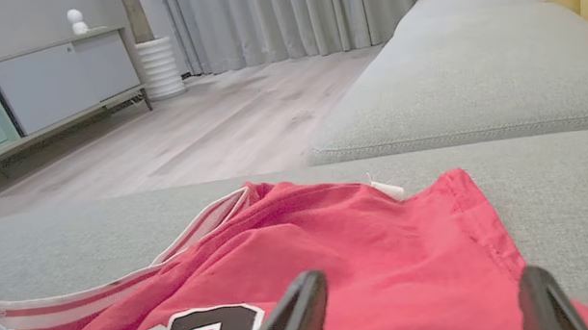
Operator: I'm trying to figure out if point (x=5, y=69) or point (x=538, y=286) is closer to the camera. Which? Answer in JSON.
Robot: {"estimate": "point (x=538, y=286)"}
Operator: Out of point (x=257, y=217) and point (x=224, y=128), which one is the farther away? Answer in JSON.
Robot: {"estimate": "point (x=224, y=128)"}
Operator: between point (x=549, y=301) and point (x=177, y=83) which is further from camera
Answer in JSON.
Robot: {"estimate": "point (x=177, y=83)"}
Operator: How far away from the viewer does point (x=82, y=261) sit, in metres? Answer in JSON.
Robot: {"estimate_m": 0.415}
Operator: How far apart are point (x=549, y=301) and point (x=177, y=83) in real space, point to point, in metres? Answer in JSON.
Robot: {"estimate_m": 3.704}
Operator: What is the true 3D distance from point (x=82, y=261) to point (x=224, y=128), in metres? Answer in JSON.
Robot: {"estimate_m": 2.055}
